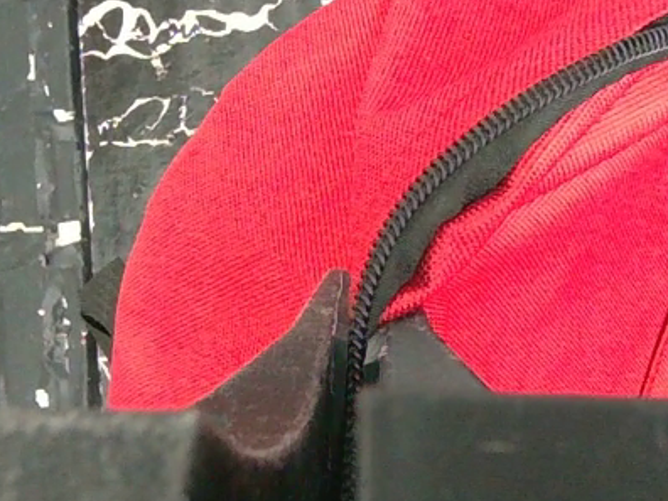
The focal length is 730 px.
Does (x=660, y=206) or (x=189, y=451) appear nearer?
(x=189, y=451)

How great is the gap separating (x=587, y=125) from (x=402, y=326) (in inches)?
3.65

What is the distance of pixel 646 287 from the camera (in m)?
0.225

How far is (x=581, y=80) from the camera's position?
0.137 m

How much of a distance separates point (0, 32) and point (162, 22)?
0.264ft

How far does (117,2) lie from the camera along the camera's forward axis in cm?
33.6

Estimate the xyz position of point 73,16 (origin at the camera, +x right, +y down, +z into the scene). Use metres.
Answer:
(-0.120, -0.109, 0.343)

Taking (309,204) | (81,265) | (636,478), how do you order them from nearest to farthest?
(636,478) → (309,204) → (81,265)

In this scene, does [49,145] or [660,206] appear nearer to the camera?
[660,206]

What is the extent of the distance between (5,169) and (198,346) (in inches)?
8.74

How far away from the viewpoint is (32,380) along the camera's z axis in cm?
34.8

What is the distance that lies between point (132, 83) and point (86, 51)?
0.027 m

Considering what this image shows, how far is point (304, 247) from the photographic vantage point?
0.551 ft

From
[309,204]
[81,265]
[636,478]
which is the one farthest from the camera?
[81,265]

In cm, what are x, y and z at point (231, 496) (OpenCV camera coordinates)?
(-0.6, 1.4, 4.4)

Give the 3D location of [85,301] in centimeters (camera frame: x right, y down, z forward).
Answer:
(-11.0, 2.2, 33.9)

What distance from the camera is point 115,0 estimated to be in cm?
33.6

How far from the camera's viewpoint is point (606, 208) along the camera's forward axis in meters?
0.206

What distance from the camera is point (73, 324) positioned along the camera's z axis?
0.344 m

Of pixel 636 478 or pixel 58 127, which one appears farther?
pixel 58 127

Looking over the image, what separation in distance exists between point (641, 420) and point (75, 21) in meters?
0.357

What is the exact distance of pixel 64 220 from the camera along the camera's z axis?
0.344 metres
